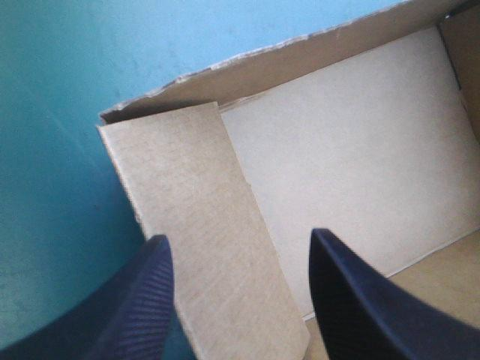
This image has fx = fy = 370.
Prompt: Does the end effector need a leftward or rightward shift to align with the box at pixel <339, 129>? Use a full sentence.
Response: To line up with the box at pixel <339, 129>, the gripper must shift right.

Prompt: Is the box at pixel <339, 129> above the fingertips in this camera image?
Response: Yes.

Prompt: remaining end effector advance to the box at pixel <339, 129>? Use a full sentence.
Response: The remaining forward travel before the fingers are even with the box at pixel <339, 129> is 7 in.

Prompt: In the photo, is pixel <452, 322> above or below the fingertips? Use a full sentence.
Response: In the photo, pixel <452, 322> is below the fingertips.

